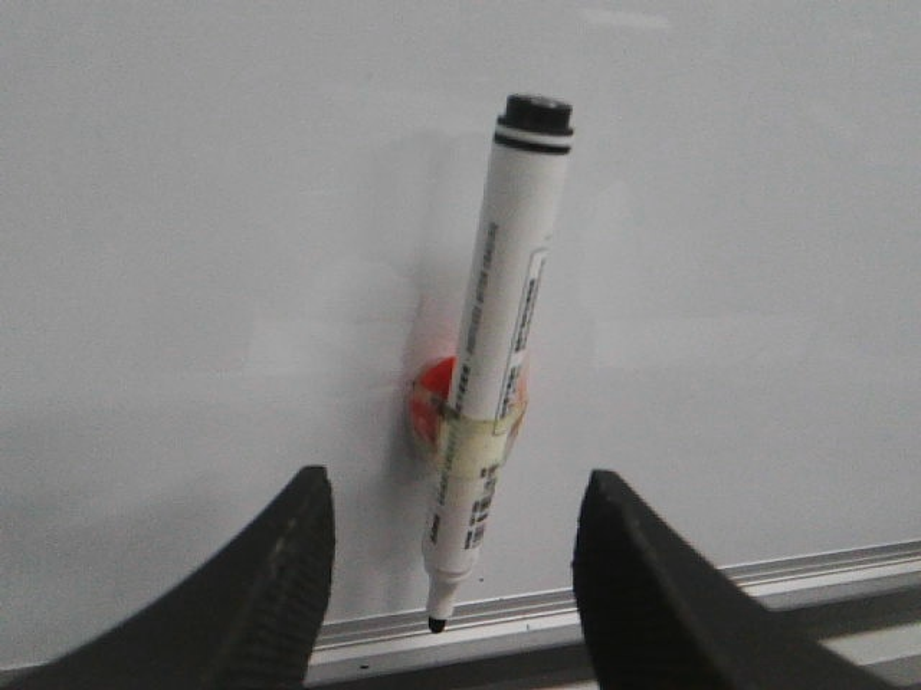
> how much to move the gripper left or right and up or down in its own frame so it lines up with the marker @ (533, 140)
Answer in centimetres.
Right: 1.4 cm, up: 5.6 cm.
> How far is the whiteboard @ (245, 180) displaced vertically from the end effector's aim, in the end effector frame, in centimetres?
Up: 4.6 cm.
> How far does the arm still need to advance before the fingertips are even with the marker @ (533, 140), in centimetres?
3.9 cm.
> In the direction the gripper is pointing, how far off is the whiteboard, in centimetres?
5.6 cm.
